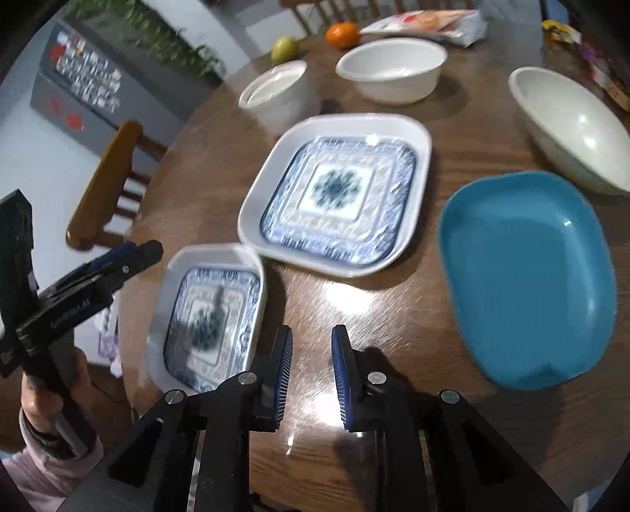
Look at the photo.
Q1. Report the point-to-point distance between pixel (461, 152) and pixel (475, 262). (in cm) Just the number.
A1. 9.9

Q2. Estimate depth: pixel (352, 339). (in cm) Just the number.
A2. 15.1

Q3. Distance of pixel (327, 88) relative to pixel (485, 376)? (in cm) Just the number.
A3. 35.3

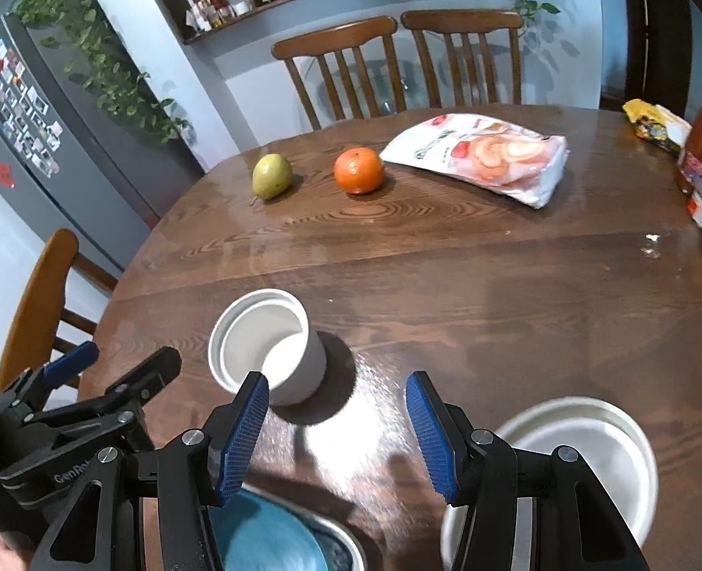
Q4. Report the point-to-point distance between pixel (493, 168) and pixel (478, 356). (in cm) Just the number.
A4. 19.4

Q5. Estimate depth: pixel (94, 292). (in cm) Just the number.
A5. 134.7

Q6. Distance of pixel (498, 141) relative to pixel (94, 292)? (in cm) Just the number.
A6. 199.0

